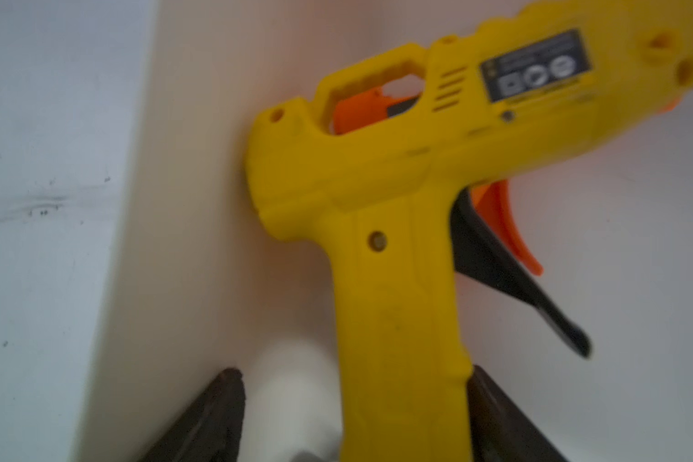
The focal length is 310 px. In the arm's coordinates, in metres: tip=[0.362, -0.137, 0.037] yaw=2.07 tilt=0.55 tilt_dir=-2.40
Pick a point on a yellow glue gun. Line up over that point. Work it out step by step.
Yellow glue gun: pixel (534, 88)
Where the gripper would land: (342, 378)
Error right in the picture ≈ 0.045 m
Error up in the picture ≈ 0.070 m
Picture right, in the arm's axes = (cos(yaw), sin(yaw)) = (cos(2.07), sin(2.07)) = (-0.479, 0.878)
Picture up, in the arm's axes = (-sin(yaw), cos(yaw)) = (-0.878, -0.479)
Move = error right × picture right + error up × picture up = 0.045 × (-0.479, 0.878) + 0.070 × (-0.878, -0.479) = (-0.083, 0.006) m
Goal = tip + move = (0.362, -0.137) + (-0.083, 0.006) = (0.279, -0.131) m
Length of the move = √((-0.083)² + 0.006²) = 0.083 m
Lined up before the move (within 0.02 m)? 0.083 ≥ 0.02, so no
